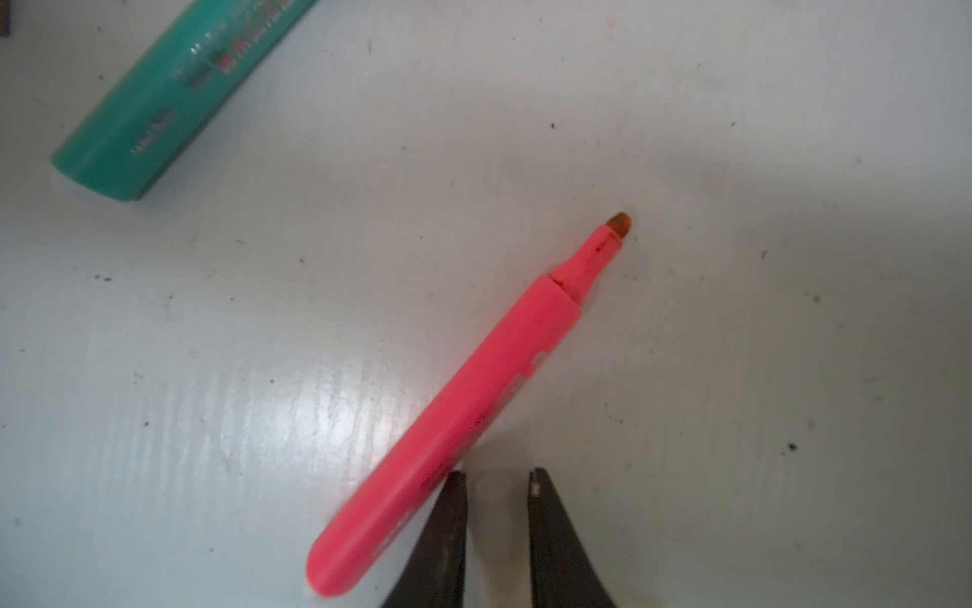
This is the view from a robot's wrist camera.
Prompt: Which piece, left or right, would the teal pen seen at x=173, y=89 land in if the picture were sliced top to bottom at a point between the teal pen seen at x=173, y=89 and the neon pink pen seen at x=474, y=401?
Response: Left.

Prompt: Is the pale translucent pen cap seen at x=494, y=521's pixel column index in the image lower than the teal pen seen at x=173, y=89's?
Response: No.

